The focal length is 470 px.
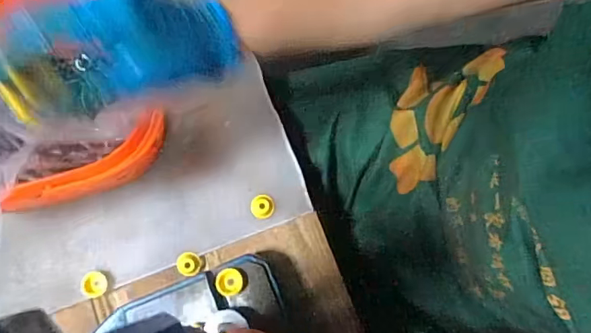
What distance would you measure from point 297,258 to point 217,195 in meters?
0.114

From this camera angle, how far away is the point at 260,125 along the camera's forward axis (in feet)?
1.726

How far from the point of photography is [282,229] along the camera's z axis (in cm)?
50.7

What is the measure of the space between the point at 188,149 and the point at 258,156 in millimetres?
76

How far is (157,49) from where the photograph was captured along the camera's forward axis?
0.287 m

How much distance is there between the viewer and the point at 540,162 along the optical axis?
0.313 metres

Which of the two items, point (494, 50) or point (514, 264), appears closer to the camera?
point (514, 264)

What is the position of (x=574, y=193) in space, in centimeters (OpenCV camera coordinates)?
(16.8, 1.6, 28.4)

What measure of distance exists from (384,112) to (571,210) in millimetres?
271

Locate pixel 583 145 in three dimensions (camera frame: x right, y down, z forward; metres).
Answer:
(0.165, -0.012, 0.269)

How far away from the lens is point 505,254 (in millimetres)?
381

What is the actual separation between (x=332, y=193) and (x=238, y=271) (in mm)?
172

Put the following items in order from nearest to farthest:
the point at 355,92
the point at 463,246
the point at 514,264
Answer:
1. the point at 514,264
2. the point at 463,246
3. the point at 355,92

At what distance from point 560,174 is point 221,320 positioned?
0.973 ft

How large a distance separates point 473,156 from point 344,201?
0.583ft

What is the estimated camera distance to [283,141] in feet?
1.727

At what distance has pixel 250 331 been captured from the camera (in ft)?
1.259

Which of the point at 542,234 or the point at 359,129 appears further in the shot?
the point at 359,129

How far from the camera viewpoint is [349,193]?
56.9 centimetres

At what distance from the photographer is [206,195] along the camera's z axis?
52.3 cm

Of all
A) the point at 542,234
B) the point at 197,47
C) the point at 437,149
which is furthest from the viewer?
the point at 437,149

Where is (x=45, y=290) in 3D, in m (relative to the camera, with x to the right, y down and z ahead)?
(-0.258, 0.127, 0.484)

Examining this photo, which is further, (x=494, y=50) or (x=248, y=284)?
(x=494, y=50)
